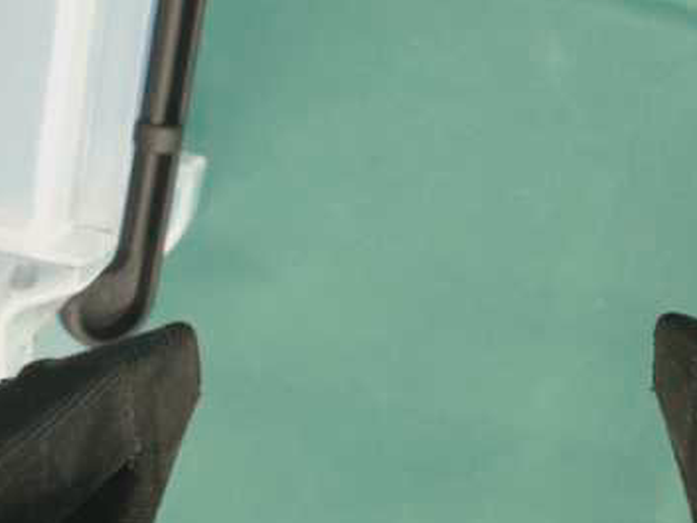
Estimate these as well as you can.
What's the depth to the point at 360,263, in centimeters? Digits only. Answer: 38.0
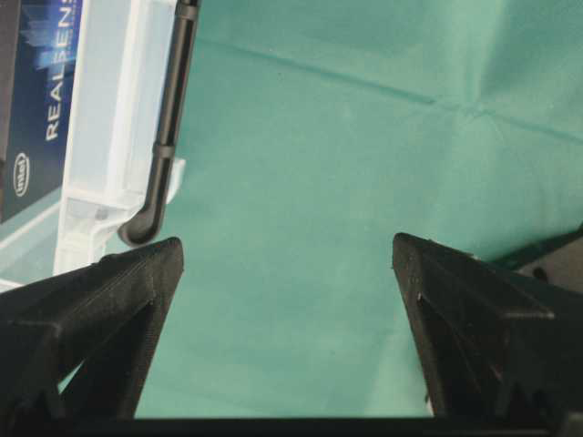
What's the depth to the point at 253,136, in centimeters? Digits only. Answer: 36.4
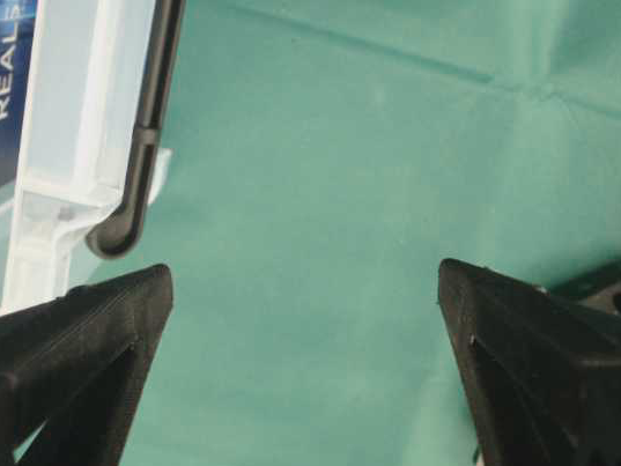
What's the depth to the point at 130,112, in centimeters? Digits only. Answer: 20.7
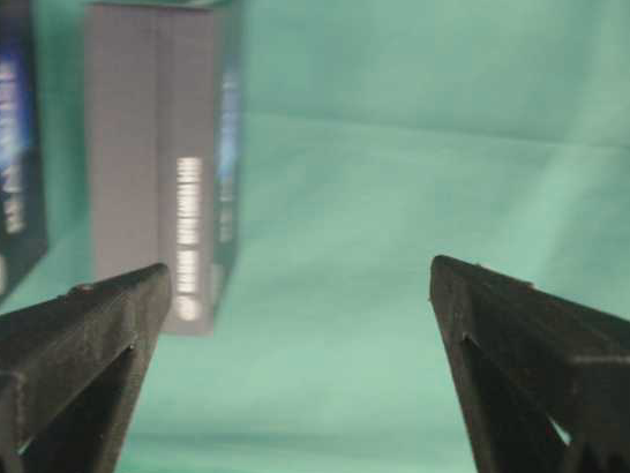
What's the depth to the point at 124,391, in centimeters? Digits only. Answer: 13.5
